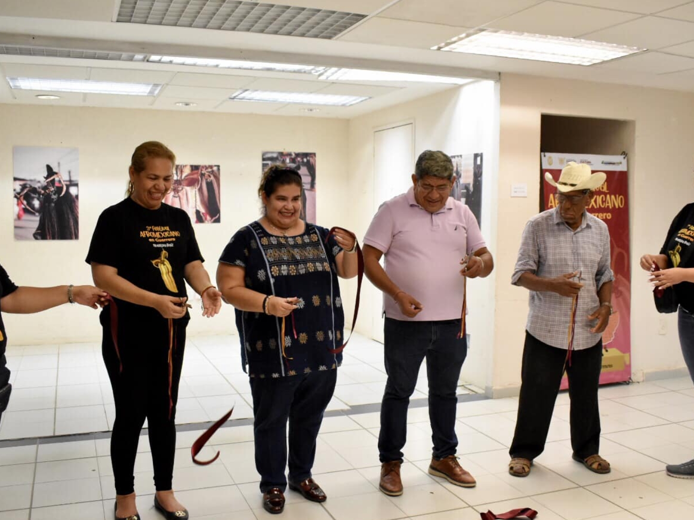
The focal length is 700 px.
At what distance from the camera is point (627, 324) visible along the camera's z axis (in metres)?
5.94

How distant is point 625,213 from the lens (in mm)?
5920

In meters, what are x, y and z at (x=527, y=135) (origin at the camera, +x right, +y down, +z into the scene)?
(1.43, -0.99, 5.52)

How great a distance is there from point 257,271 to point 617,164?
399 cm

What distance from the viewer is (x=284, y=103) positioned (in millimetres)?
7292

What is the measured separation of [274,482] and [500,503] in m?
1.12

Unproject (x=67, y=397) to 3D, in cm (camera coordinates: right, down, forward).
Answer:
(-217, 107, 543)

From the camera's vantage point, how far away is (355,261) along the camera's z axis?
127 inches

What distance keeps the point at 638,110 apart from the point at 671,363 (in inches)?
89.7

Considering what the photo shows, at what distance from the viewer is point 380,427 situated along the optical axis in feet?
12.0

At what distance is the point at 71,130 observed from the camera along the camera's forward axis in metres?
7.56

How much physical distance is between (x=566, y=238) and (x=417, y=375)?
1.07m

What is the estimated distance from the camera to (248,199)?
326 inches

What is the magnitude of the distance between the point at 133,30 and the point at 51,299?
2204 mm

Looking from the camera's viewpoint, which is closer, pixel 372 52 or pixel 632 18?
pixel 632 18

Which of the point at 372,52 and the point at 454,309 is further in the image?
the point at 372,52

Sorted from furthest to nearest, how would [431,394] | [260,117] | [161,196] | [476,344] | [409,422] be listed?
1. [260,117]
2. [476,344]
3. [409,422]
4. [431,394]
5. [161,196]

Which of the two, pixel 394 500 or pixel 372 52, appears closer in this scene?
pixel 394 500

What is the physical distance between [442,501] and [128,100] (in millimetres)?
5373

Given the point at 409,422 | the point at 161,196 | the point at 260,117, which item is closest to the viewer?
the point at 161,196

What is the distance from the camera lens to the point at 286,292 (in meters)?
3.07

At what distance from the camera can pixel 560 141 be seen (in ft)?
22.3

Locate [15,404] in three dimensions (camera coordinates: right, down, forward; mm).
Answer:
(-2482, 1082, 5225)
